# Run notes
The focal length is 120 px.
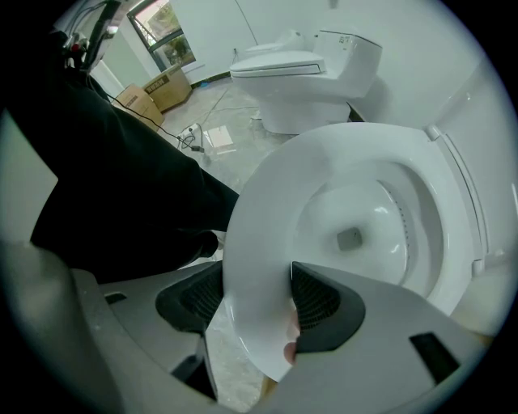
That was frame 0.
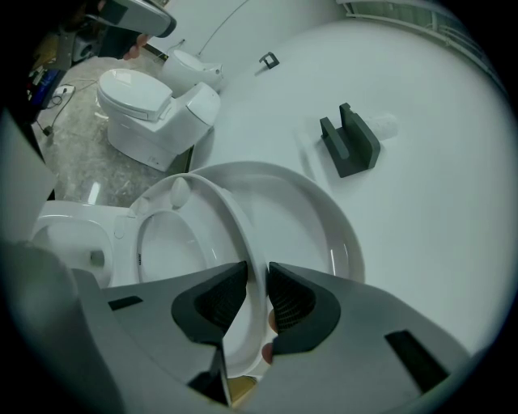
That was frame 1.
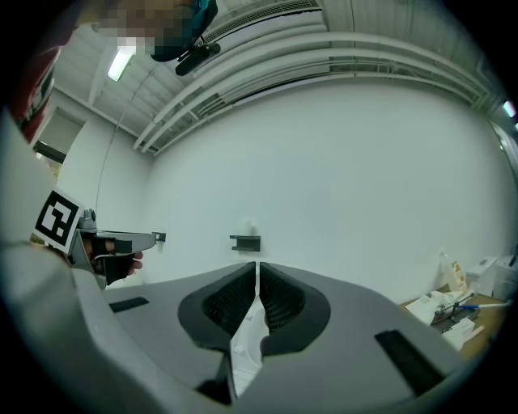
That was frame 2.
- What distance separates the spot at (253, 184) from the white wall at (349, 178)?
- 0.607 m
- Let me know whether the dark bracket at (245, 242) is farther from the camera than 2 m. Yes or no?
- no
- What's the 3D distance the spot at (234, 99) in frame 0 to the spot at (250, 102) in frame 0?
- 0.209 m
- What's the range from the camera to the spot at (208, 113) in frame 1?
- 0.491 m
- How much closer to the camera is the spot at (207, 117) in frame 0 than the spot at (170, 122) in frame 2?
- 0.308 m
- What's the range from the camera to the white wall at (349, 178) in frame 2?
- 0.603 m
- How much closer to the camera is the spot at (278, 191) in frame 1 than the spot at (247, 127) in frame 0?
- 0.643 m
